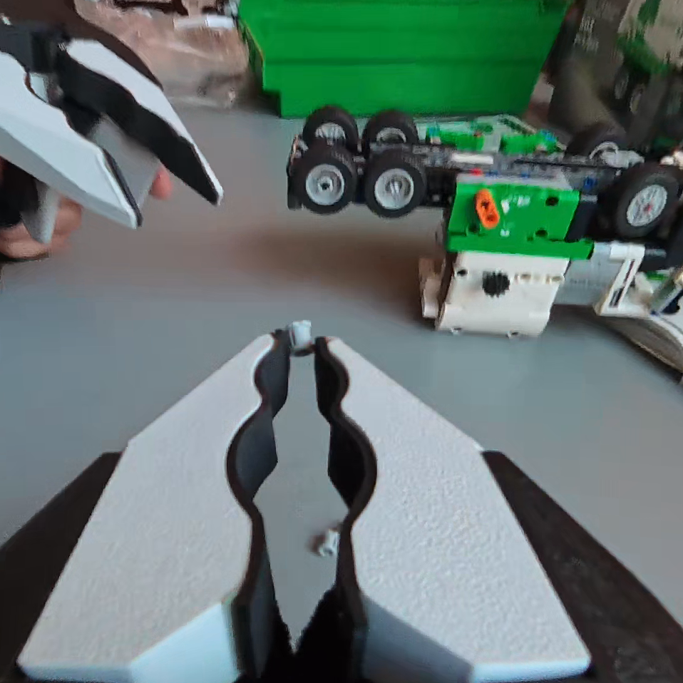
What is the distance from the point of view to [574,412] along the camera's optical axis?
0.292m

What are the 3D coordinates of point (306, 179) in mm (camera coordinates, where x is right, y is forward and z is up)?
(-18, 275, 73)

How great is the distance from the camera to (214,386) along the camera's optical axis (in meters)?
0.110

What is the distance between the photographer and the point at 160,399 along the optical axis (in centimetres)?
27.2

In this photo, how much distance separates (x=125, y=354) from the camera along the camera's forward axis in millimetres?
296

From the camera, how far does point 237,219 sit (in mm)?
421

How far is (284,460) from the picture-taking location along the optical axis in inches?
9.81

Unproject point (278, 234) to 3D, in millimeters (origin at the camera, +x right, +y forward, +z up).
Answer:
(-46, 409, 72)

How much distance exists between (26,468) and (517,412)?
0.749ft

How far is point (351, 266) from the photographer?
15.14 inches

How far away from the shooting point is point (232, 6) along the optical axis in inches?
33.14

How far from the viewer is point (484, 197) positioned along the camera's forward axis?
27.1cm

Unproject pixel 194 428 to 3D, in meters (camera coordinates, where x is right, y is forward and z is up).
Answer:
(-0.026, 0.099, -0.016)
